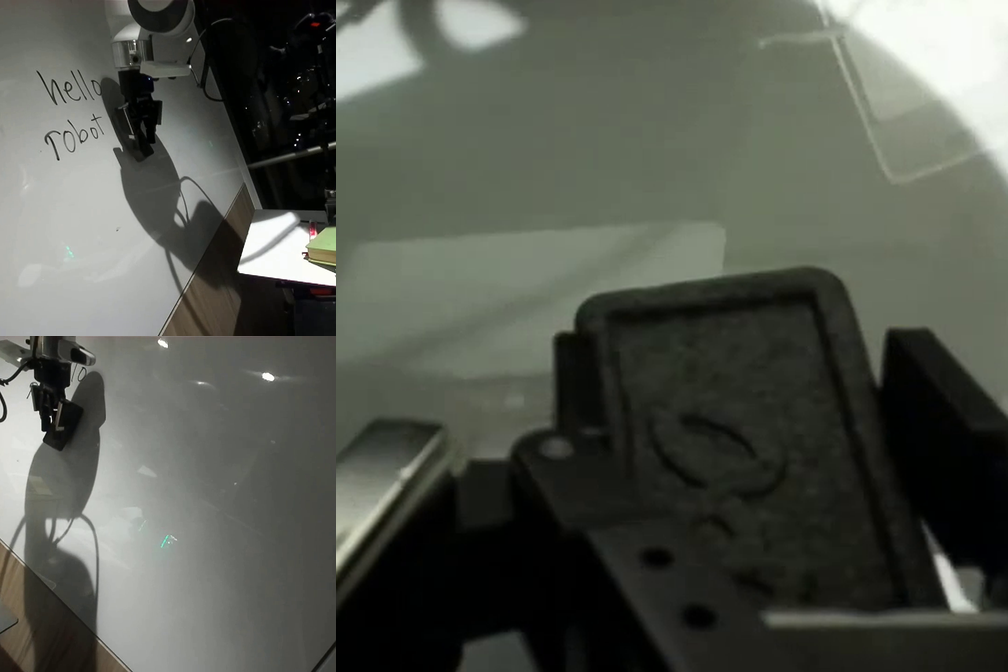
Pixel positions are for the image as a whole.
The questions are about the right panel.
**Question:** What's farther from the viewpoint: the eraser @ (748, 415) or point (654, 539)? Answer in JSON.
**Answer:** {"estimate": "eraser @ (748, 415)"}

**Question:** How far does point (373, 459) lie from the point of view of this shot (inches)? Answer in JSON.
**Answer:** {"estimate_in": 4.6}

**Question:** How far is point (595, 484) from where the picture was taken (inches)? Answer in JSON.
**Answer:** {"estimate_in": 4.5}

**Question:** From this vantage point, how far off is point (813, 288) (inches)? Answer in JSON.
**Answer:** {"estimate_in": 7.0}

